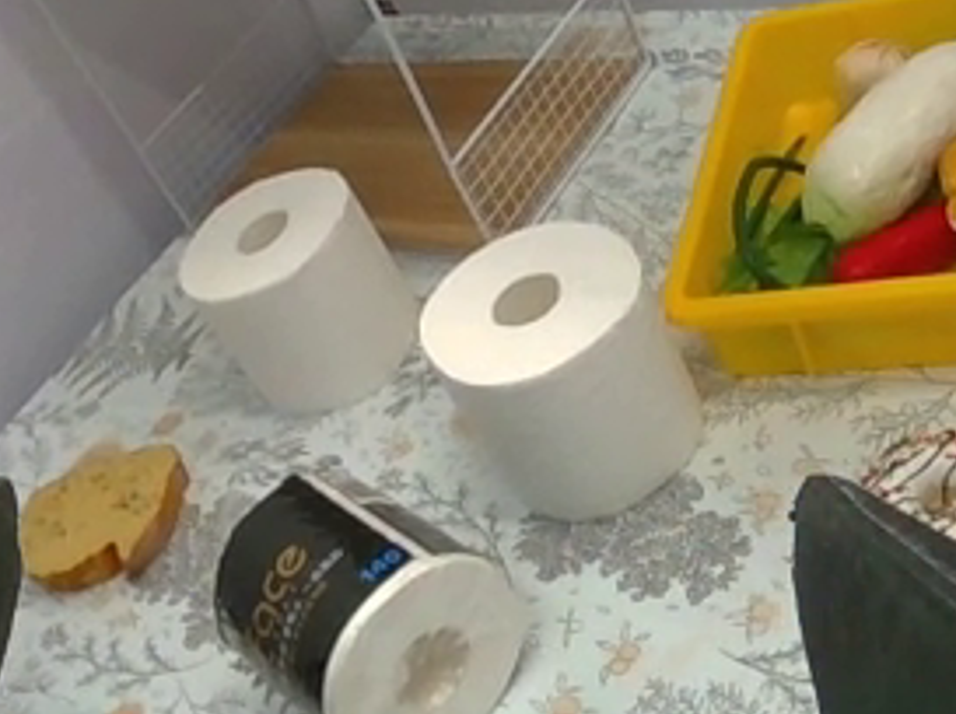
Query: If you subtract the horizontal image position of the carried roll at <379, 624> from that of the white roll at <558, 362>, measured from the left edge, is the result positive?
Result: Yes.
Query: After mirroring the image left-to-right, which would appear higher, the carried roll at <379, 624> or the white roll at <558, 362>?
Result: The white roll.
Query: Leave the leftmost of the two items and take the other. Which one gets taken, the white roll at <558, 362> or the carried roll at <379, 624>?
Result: The white roll.
